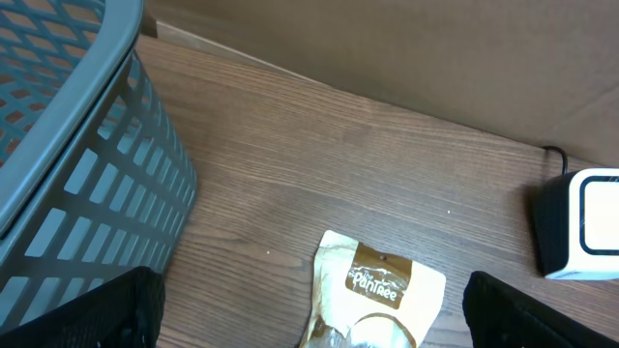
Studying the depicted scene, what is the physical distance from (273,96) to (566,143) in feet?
1.37

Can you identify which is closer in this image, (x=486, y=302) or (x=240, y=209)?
(x=486, y=302)

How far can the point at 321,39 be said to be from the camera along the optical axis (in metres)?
0.42

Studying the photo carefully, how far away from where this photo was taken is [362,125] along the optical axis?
45.9 cm

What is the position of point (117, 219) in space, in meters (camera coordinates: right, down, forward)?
(-0.139, 0.032, 0.225)

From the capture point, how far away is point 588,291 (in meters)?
0.38

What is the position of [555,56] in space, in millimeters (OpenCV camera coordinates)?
(252, -122, 320)

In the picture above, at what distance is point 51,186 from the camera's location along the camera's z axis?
144 mm

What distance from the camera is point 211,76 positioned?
19.02 inches

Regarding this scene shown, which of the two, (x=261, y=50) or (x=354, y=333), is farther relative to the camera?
(x=261, y=50)

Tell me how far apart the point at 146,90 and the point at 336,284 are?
273 mm

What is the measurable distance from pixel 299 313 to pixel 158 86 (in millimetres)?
384

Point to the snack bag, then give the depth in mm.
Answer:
(380, 284), 365 mm

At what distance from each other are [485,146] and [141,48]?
54.9 centimetres

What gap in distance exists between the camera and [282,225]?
1.328ft

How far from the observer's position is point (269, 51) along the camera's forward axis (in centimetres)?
48.7

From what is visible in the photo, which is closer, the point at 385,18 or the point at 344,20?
the point at 385,18

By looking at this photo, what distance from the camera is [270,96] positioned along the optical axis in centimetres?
47.4
